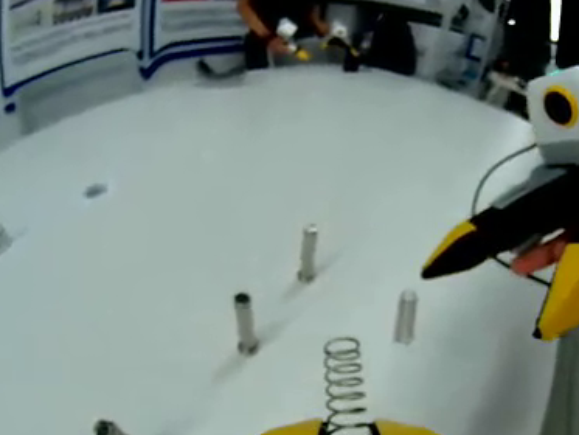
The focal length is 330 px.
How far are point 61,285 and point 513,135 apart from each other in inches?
48.14

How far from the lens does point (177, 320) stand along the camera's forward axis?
10.24 inches

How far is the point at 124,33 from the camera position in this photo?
170.0 centimetres

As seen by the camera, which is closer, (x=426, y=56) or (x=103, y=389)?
(x=103, y=389)

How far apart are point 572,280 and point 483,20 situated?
3.46 meters

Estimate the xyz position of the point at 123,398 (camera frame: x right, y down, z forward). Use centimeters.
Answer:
(-13.0, 12.6, 19.6)

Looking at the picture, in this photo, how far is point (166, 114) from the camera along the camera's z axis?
29.09 inches

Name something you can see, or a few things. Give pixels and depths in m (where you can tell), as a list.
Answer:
- spring [343,382]
- pins [246,323]: 0.217 m

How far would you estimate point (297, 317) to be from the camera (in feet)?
0.88

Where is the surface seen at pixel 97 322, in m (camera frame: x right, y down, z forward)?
(-0.178, 0.085, 0.251)

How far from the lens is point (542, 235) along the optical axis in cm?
17.7

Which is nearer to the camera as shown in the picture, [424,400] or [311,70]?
[424,400]

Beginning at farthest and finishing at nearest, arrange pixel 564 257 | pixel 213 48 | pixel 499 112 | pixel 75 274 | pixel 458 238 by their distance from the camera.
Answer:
1. pixel 213 48
2. pixel 499 112
3. pixel 75 274
4. pixel 458 238
5. pixel 564 257

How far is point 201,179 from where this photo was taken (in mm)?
462

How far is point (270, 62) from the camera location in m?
1.37

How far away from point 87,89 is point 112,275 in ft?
2.77

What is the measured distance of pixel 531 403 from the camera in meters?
0.19

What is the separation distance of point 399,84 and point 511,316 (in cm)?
127.8
